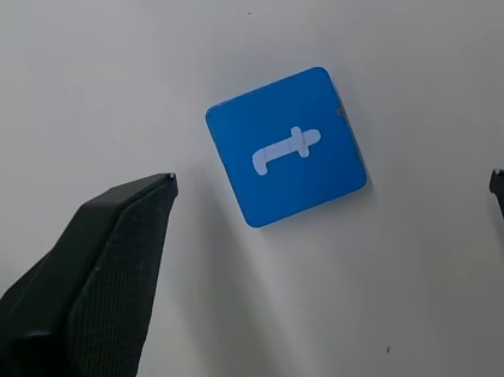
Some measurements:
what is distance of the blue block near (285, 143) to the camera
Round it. 12 cm
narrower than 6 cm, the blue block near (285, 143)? yes
